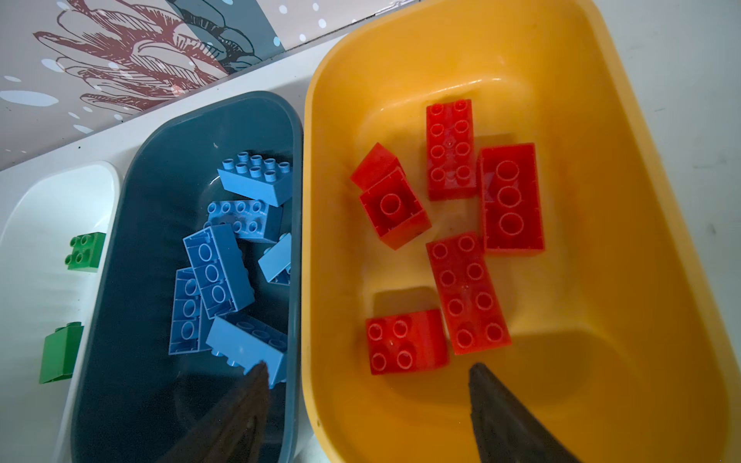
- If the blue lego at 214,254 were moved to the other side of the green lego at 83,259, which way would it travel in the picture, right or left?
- left
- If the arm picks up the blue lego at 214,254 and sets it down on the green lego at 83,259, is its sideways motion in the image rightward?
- no
